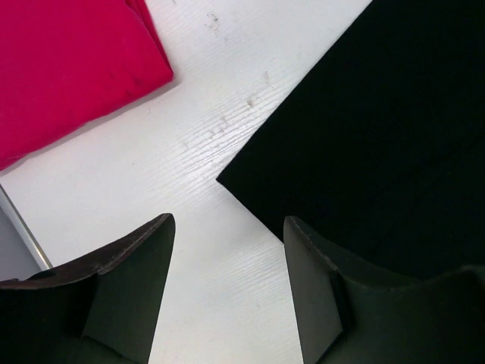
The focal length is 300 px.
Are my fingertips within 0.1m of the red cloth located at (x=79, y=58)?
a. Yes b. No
b. No
